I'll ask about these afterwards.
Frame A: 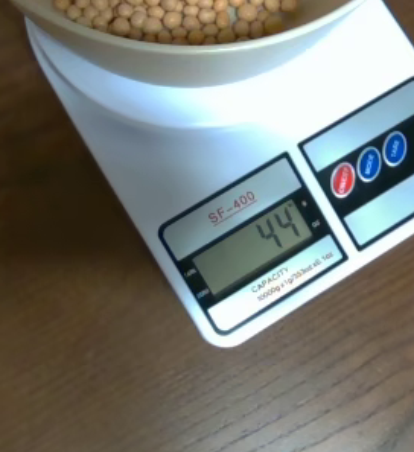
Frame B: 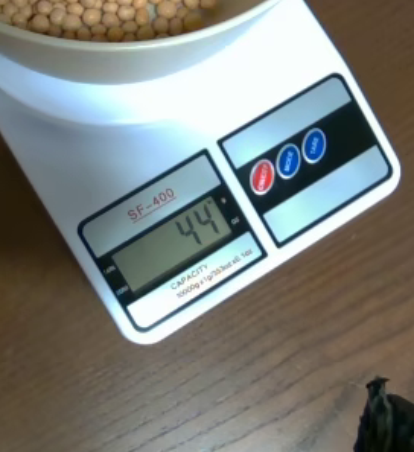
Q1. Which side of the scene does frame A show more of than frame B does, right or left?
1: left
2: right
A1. 1

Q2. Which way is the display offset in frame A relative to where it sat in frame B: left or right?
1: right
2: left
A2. 1

